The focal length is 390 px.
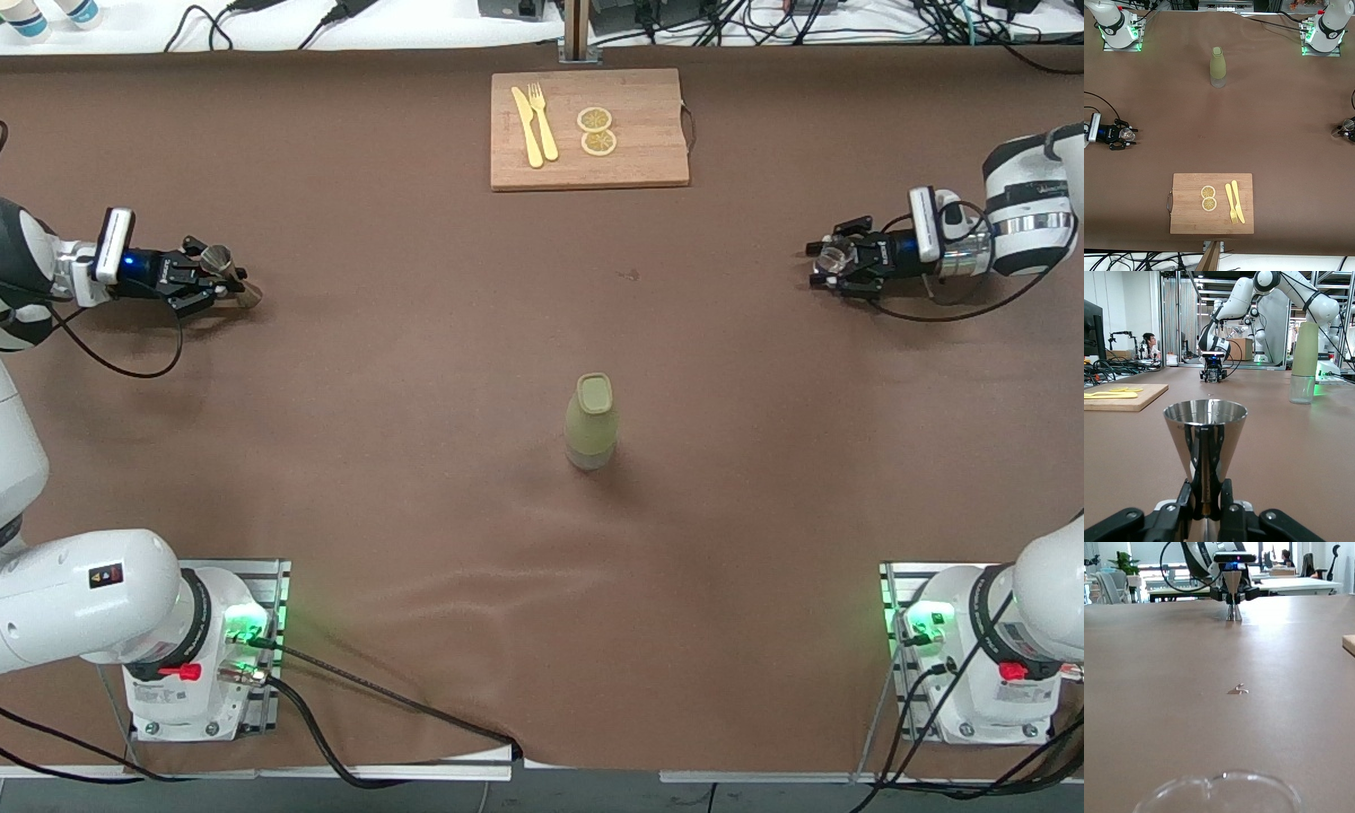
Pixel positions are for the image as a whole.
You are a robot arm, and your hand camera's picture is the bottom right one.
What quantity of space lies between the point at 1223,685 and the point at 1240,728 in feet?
0.429

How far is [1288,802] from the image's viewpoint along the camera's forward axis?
0.664ft

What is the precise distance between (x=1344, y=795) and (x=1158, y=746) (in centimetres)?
14.8

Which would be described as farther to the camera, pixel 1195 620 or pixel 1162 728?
pixel 1195 620

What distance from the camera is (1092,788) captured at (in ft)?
0.823

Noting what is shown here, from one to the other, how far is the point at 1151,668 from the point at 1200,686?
122 millimetres

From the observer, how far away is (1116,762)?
28.2 cm

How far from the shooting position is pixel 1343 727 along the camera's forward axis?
0.314 m

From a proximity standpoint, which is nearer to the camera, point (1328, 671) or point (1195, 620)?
point (1328, 671)

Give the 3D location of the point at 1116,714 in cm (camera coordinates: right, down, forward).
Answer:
(-9.6, 3.6, 38.4)

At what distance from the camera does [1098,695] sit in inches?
17.49

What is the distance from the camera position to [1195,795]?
0.203 m

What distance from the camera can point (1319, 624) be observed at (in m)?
0.854

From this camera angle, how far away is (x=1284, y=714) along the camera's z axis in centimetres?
35.0

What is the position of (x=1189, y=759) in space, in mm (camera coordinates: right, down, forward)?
(-21, 59, 278)

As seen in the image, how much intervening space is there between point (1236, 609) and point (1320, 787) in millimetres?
818

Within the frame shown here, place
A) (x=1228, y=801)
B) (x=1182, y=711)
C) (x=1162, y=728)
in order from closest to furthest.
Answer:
(x=1228, y=801) < (x=1162, y=728) < (x=1182, y=711)

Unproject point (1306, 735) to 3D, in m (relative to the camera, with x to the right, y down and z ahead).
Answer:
(0.069, 0.046, 0.304)

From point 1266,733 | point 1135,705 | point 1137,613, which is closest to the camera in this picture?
point 1266,733

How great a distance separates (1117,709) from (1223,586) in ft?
2.219

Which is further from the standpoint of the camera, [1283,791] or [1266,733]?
[1266,733]

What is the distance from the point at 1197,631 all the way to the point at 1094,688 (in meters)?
0.398

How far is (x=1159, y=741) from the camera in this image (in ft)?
1.025
